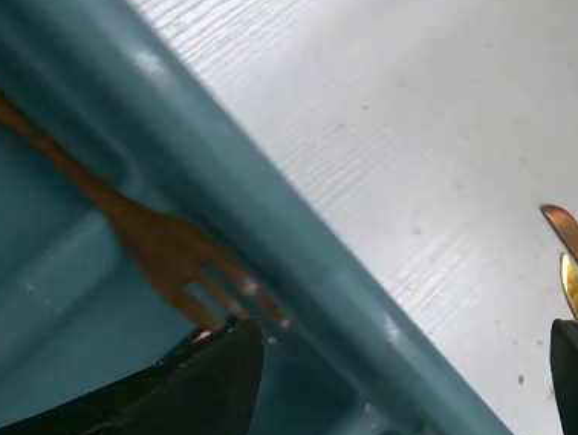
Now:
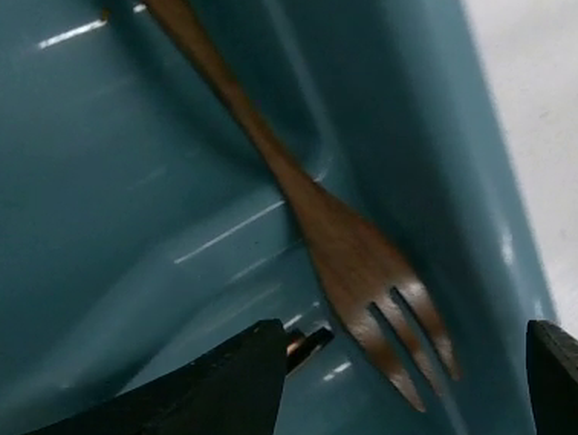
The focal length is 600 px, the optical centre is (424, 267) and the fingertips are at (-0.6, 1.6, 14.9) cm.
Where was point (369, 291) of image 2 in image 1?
[184, 272]
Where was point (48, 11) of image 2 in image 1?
out of view
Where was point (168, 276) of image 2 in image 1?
[22, 299]
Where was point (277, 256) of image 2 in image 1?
[113, 265]
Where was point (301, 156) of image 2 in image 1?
[116, 179]
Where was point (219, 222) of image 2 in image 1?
[61, 246]
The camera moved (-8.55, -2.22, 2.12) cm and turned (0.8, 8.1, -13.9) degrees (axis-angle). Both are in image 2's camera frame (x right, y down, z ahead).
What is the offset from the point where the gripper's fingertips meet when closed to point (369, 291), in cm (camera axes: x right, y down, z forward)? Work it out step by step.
In image 1: (184, 272)
Lens distortion: small
With the camera's turn undone = (184, 272) rotated by (-0.8, -8.1, 13.9) degrees = (85, 208)
Parallax in x = 85 - 369 = -284 px
Pixels from centre = 85 - 424 = -339 px
Depth = (focal length · move right - pixels from centre · move ahead) / parallax = (600 · (-8.55) - (-339) · 2.12) / (-284) = (-5130 - (-718.68)) / (-284) = -4411.32 / (-284) = 15.5 cm
Right of the camera = (x - centre x) · depth / focal length = (369 - 424) · 15.5 / 600 = -1.4 cm
Down from the camera = (y - centre y) · depth / focal length = (291 - 267) · 15.5 / 600 = 0.6 cm
Offset = (right, down, depth) - fingertips = (-1.4, 0.6, 15.5) - (-0.6, 1.6, 14.9) = (-0.8, -1.0, 0.6) cm
Between the fingers? maybe
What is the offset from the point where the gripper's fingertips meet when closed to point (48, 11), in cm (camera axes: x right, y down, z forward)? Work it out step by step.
In image 1: out of view, so can't triangulate
Estimated depth ≈ 14.8 cm
Right of the camera ≈ -9.4 cm
Down from the camera ≈ -6.4 cm
Offset = (right, down, depth) - fingertips = (-9.4, -6.4, 14.8) - (-0.6, 1.6, 14.9) = (-8.8, -8.0, -0.1) cm
Between the fingers? no
